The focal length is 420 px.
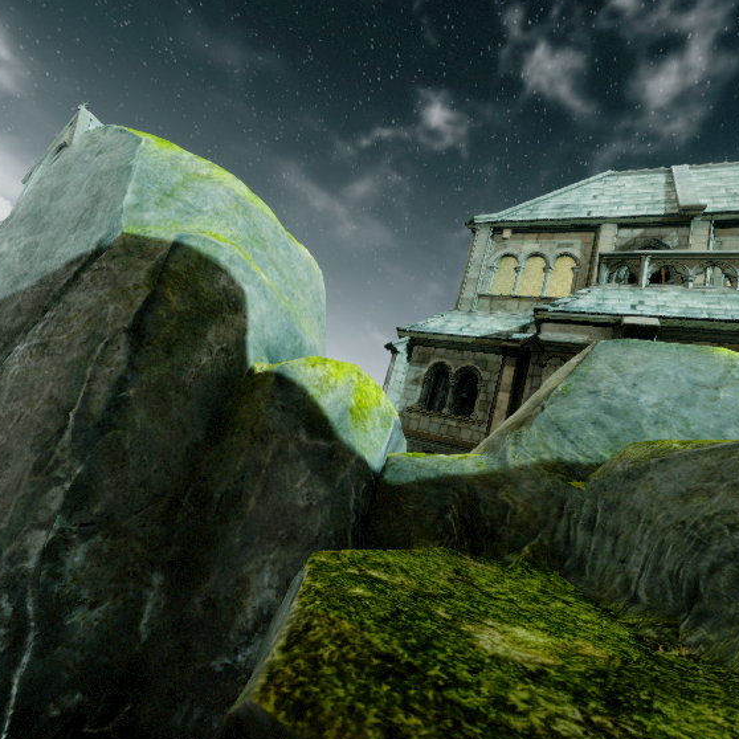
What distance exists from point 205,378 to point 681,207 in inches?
669

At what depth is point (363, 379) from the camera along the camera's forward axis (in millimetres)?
2702

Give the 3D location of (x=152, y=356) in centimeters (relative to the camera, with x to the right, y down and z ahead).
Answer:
(-104, -6, 202)

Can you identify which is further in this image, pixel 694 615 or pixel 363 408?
pixel 363 408

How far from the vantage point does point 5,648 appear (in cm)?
150

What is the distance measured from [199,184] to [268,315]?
956 millimetres

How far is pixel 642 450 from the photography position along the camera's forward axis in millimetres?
1786

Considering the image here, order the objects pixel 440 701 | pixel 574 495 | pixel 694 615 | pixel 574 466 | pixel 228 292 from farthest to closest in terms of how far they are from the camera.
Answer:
pixel 228 292, pixel 574 466, pixel 574 495, pixel 694 615, pixel 440 701

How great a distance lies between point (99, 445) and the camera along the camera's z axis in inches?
69.7

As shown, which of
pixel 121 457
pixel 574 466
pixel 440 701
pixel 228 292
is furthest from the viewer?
pixel 228 292

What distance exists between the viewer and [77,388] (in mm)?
1834

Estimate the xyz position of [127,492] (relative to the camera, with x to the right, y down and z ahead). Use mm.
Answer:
(-1068, 543, 1842)

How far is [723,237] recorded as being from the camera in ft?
44.8

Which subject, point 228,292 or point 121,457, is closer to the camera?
point 121,457

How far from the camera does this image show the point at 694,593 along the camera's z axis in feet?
3.94

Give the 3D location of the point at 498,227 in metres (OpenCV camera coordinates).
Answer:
(5.08, -5.59, 16.90)

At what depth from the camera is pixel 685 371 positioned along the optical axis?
245 centimetres

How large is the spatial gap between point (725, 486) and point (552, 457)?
1.02 metres

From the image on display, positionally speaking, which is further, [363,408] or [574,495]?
[363,408]

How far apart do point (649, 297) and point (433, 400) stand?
8.71 m

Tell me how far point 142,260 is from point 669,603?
2629 millimetres

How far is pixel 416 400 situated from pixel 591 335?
231 inches

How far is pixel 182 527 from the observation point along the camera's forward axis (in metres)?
2.00
